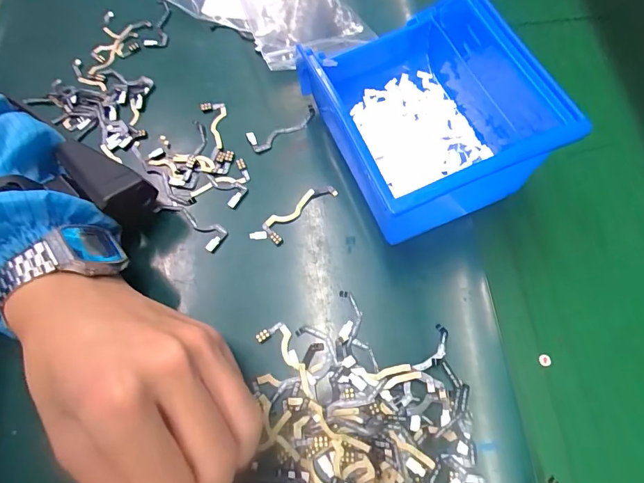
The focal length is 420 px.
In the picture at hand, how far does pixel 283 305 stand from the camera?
0.829 ft

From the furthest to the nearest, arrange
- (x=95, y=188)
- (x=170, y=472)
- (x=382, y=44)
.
(x=382, y=44) → (x=95, y=188) → (x=170, y=472)

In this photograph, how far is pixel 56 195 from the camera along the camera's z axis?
0.225m

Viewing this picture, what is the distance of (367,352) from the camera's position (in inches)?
9.33

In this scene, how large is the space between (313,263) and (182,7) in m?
0.246

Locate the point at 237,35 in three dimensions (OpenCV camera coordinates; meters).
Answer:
(-0.069, -0.168, 0.338)

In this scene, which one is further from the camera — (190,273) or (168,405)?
(190,273)

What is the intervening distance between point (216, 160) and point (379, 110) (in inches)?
4.75

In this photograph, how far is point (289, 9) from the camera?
0.341m

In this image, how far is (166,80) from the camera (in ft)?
1.081

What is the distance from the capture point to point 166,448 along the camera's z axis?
0.162 meters

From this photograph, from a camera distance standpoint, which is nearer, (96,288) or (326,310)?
(96,288)

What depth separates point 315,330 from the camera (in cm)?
24.4

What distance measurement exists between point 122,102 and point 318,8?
6.86 inches

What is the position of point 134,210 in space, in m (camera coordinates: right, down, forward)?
(-0.117, -0.019, 0.258)

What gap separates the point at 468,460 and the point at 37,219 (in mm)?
257

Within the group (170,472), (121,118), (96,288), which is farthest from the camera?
(121,118)

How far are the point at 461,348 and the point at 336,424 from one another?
81 mm

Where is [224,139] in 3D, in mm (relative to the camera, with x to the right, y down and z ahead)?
(-70, -74, 300)

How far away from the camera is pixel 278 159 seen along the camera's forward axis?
11.60 inches

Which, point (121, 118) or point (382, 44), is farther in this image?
point (121, 118)

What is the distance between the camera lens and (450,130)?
28.1 cm

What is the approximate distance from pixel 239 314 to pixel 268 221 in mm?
63
